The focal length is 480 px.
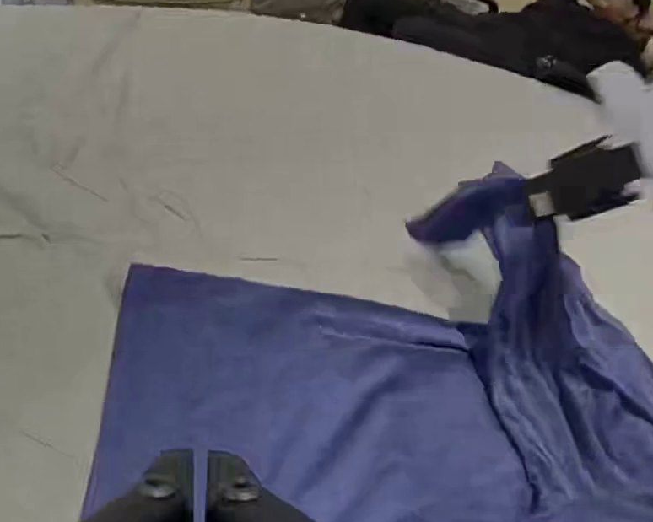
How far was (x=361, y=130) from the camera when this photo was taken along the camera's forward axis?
2.238 ft

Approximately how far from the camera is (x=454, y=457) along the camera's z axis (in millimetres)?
359

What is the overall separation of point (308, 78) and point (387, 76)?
193 mm

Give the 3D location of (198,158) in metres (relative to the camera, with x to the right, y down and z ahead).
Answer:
(-0.143, -0.117, 0.523)

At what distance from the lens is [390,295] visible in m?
0.463

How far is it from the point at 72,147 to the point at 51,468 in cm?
36.3

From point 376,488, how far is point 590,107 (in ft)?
4.484

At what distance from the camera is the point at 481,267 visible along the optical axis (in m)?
0.539

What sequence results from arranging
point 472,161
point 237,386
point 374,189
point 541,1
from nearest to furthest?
point 237,386
point 374,189
point 472,161
point 541,1

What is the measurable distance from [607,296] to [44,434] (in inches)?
25.58

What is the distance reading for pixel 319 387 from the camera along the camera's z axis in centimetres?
36.8

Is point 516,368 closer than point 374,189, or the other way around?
point 516,368

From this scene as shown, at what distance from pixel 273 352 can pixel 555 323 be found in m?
0.267

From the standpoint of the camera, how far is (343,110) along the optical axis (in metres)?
0.713

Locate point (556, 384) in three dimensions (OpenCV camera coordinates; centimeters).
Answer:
(22.8, 11.8, 43.5)

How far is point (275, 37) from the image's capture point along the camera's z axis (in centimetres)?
88.2

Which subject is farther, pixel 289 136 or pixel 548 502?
pixel 289 136

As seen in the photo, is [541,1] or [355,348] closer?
[355,348]

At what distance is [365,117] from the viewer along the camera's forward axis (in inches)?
28.25

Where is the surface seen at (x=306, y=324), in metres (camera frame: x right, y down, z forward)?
(-0.016, 0.054, 0.407)

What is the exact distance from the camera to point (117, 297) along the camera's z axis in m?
0.362

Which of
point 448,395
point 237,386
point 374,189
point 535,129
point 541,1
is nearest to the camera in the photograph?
point 237,386

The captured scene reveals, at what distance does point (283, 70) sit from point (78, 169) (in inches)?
17.00
